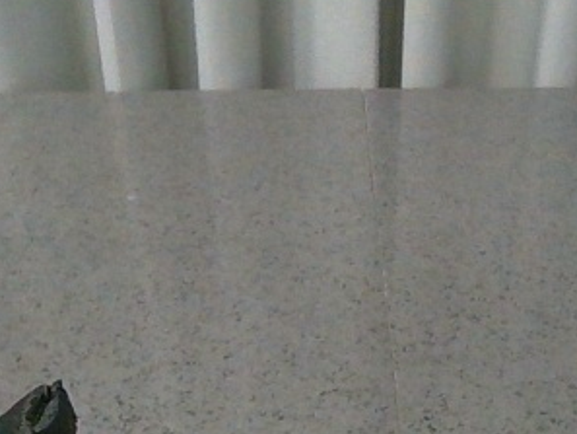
(1) What distance separates the point at (500,4) from the camera (cm)?
Solution: Roughly 66.0 cm.
(2) From where the camera stands, is the point at (276,211) or the point at (420,294) closer?
Solution: the point at (420,294)
(3) Depth comparison between the point at (138,248) and the point at (523,37): which is farther?
Solution: It's the point at (523,37).
(4) What's the distance from my viewpoint to the point at (304,80) (cm)?
Solution: 69.4 cm from the camera.
(5) Tell me the distance from the camera to the point at (30,269). Give it in cm.
Solution: 41.9 cm, roughly.
(6) How far would I have to move to get from the point at (420,294) to the point at (523,37) in a straight line (cm)?
Solution: Around 36.4 cm.
(7) Distance, the point at (276,211) to the point at (30,269) (cm)?
Solution: roughly 14.5 cm
